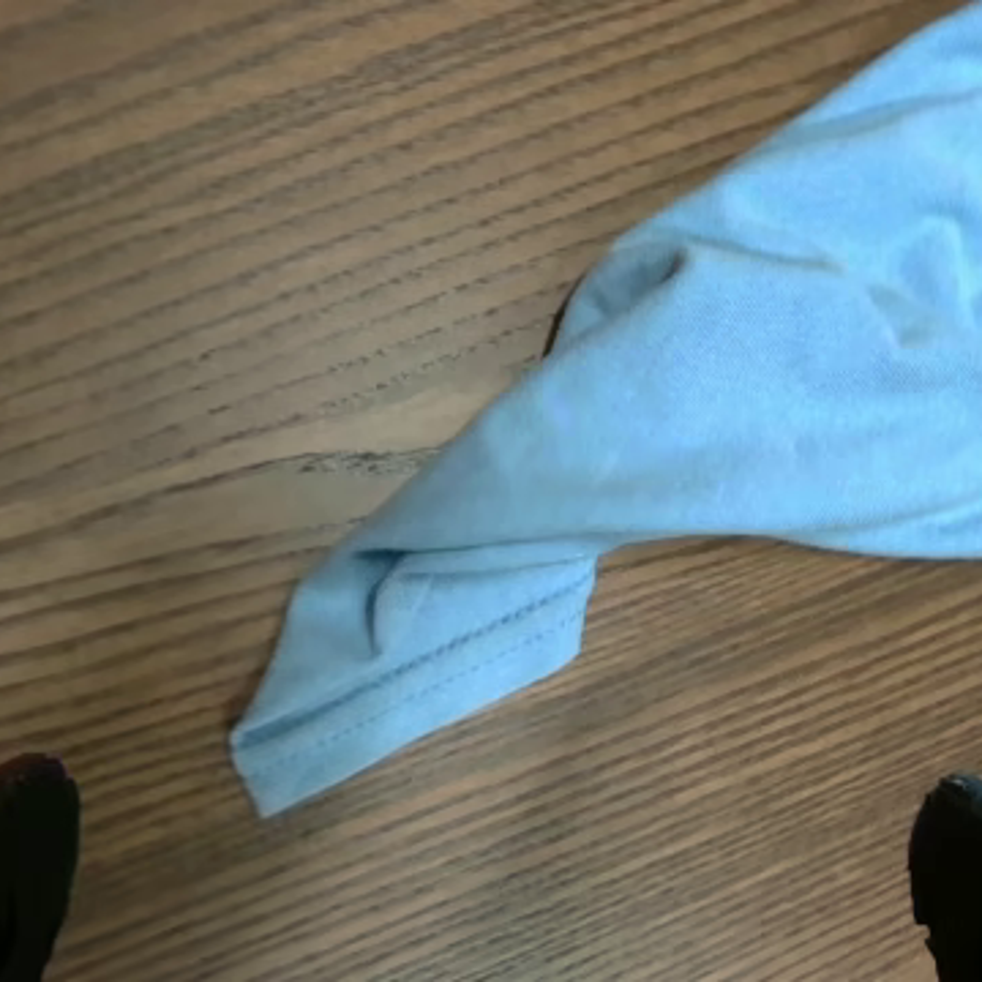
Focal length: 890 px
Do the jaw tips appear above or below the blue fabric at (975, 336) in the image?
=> In the image, the jaw tips are below the blue fabric at (975, 336).
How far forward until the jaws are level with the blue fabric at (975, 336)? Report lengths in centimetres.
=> 15.2 centimetres in the pointing direction.
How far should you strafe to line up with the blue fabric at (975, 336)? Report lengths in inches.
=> 4.8 inches to the right, approximately.
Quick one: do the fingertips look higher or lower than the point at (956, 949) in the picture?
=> The fingertips are higher in the picture.
